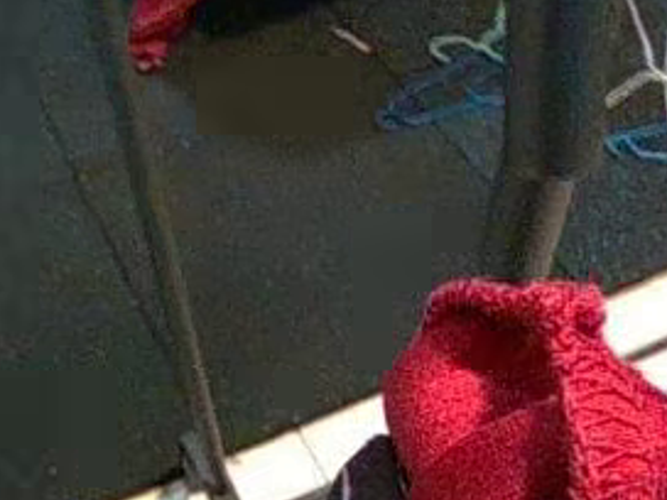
Prompt: whats closer to the camera the point at (579, 138) or the point at (445, 405)
Answer in a sentence.
Response: That would be the point at (445, 405).

Prompt: Report the depth value at the point at (190, 479). Tell me briefly.
Response: Roughly 0.945 metres.

Prompt: I'd like to know which is nearer the camera: the point at (405, 457) or the point at (594, 52). Answer in a sentence.
Response: The nearer one is the point at (405, 457).

Prompt: Is distance camera to the point at (540, 491) smaller than 0.1 metres?
Response: Yes

Prompt: The point at (489, 327) — depth? Tell me briefly.
Response: Close to 0.092 metres.

Prompt: What's the straight distance from the point at (190, 479) over to the point at (579, 138)? Answer in a sentence.
Response: I'd say 0.830 metres.

Prompt: need distance the point at (405, 457) to the point at (445, 405)
Tell me briefly.
Response: Around 0.006 metres.

Prompt: Checking: how far is the point at (540, 491) from the point at (489, 327)? Tell me briefly.
Response: About 0.021 metres, straight-line.

